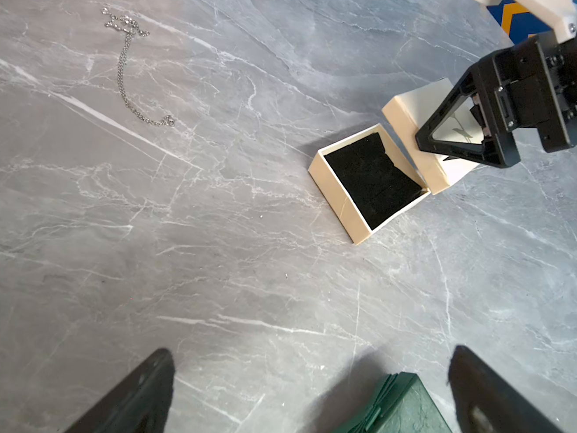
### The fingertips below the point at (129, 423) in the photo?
No.

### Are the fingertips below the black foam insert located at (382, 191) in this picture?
Yes.

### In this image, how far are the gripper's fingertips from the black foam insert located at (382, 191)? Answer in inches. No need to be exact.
8 inches in a straight line.

